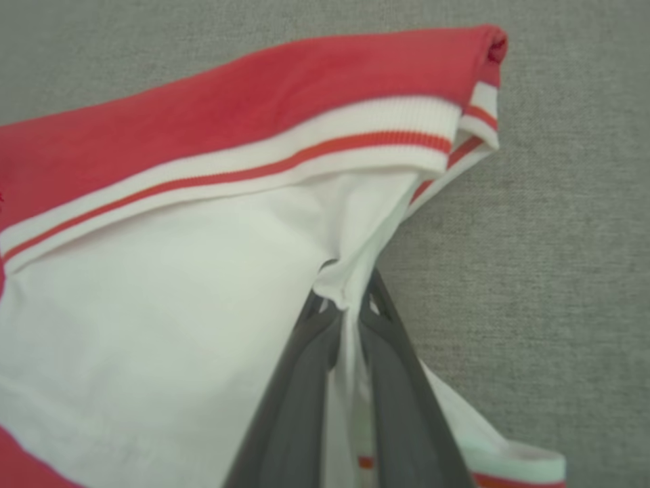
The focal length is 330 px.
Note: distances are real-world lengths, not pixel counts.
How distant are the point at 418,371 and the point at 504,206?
74 mm

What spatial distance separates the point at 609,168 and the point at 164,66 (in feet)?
0.636

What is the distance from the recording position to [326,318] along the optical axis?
0.082 m

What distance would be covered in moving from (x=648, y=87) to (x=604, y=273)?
0.079m

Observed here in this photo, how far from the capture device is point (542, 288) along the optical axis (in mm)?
102

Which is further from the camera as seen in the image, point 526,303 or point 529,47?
point 529,47

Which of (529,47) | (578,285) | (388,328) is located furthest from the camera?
(529,47)

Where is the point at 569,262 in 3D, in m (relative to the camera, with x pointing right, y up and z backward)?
(0.078, -0.006, -0.103)

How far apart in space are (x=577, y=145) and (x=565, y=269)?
4.7 cm

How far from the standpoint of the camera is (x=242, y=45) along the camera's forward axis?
15.9 centimetres

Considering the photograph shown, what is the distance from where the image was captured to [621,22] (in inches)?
5.10

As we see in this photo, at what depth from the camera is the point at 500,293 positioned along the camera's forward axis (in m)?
0.104

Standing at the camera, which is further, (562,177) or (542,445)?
(562,177)

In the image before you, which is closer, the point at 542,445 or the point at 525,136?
the point at 542,445

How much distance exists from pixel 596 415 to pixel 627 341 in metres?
0.024

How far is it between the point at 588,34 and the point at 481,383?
0.146 m

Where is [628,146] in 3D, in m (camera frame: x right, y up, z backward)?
(0.107, 0.034, -0.111)

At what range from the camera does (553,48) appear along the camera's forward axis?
12.9 centimetres

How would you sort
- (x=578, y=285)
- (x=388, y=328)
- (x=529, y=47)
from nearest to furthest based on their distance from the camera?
(x=388, y=328) → (x=578, y=285) → (x=529, y=47)

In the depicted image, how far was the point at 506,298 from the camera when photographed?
0.103m

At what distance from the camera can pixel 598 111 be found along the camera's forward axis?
0.117m

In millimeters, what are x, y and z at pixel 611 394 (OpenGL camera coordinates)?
(82, -43, -91)

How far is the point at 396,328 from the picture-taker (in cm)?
7.8
